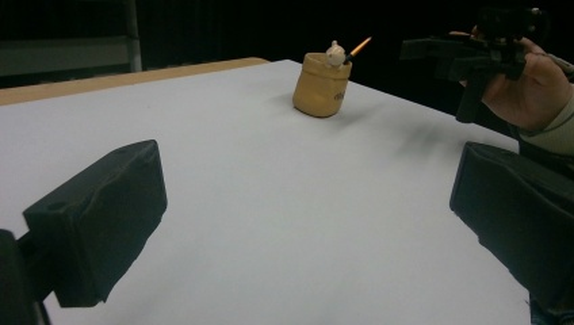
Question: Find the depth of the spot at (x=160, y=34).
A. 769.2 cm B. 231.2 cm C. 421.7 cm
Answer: B

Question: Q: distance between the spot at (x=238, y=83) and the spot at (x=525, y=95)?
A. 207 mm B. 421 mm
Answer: B

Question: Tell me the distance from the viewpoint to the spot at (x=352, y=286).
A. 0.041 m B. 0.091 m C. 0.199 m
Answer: C

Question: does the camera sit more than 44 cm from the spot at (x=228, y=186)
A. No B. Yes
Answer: A

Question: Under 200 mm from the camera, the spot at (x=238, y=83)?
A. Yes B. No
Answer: B

